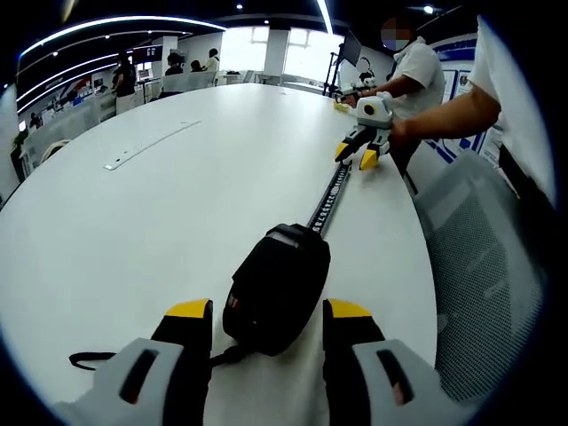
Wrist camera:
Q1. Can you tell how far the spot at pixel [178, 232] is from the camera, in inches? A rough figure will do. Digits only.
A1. 7

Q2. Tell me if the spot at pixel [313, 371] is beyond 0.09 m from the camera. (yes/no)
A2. yes

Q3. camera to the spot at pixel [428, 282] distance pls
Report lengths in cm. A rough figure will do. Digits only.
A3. 18

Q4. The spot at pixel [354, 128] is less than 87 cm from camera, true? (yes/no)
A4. yes

